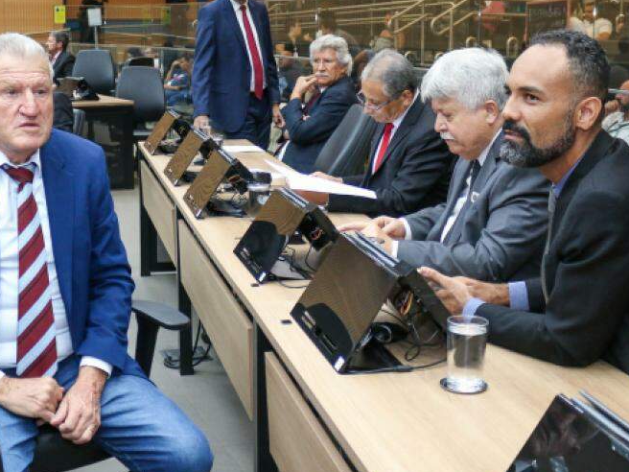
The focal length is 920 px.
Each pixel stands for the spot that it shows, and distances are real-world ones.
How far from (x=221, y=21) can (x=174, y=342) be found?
201cm

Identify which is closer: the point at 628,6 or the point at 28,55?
the point at 28,55

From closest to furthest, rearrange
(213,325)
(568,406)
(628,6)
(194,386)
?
(568,406) → (213,325) → (194,386) → (628,6)

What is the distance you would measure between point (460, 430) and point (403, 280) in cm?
31

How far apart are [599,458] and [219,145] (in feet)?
9.19

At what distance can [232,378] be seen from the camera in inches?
107

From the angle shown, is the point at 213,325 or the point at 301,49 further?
the point at 301,49

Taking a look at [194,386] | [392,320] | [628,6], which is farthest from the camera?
[628,6]

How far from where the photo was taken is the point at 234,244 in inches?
116

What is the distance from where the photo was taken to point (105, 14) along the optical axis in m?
15.2

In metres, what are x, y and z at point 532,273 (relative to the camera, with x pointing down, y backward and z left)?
(0.09, -2.41, -0.55)

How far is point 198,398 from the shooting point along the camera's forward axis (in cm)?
368

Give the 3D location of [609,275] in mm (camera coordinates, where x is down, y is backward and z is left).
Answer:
(74, -1841, -559)

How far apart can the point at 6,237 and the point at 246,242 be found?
0.74 metres

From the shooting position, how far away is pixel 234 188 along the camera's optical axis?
11.2ft

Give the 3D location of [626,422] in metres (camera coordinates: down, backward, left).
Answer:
(0.23, -1.19, -0.38)

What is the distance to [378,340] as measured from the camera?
2005mm

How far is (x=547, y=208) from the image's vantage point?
237 centimetres

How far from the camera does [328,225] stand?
2.32 metres

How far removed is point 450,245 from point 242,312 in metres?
0.65

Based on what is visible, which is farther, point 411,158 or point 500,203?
point 411,158

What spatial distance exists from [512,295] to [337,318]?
474 millimetres

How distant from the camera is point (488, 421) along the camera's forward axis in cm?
168
